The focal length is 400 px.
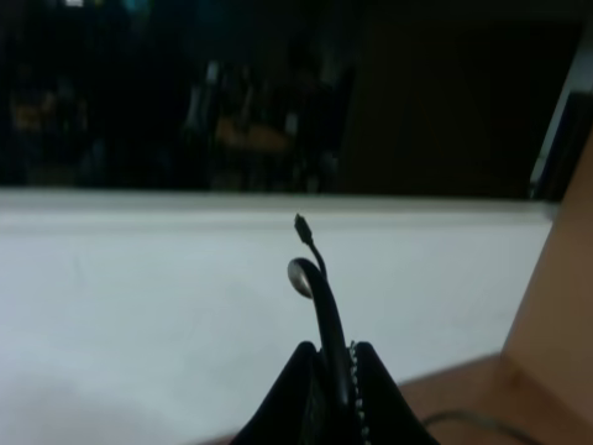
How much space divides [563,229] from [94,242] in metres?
0.873

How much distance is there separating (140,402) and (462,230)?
1.859ft

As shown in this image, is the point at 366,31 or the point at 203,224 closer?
the point at 203,224

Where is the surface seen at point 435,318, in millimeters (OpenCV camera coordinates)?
(274, 188, 767)

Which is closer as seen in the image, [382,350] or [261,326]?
[261,326]

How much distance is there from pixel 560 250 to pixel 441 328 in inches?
12.67

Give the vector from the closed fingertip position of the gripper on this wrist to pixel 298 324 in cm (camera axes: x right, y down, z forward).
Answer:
(-0.4, 11.9, 51.1)

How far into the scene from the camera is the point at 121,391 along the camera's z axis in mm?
518

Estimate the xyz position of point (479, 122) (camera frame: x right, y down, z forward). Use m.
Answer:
(0.413, -0.224, 0.867)

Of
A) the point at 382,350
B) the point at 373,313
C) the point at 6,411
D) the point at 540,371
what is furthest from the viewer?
the point at 540,371

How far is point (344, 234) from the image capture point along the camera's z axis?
572mm

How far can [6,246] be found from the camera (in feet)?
1.305

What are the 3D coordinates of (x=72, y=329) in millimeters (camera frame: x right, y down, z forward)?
(-242, 116, 458)

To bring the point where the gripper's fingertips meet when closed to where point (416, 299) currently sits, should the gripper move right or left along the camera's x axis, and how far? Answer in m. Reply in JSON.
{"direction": "right", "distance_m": 0.212}

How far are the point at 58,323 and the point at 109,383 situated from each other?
10.8 centimetres

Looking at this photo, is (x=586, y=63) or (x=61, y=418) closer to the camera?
(x=61, y=418)

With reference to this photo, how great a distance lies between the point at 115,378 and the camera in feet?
1.664

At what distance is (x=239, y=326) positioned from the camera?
0.557 m

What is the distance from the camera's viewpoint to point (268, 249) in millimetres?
527

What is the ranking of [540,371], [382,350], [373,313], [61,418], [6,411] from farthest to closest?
[540,371] → [382,350] → [373,313] → [61,418] → [6,411]

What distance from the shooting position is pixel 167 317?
0.503 m

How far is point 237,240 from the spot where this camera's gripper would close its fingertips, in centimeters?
41.4

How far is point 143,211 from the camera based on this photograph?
1.461 feet

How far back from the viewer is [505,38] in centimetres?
81.9

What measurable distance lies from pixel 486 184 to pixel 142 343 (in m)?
0.781

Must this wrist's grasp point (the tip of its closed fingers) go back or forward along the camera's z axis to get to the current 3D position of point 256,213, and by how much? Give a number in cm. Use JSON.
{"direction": "forward", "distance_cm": 40.9}

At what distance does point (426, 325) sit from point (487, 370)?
10.77 inches
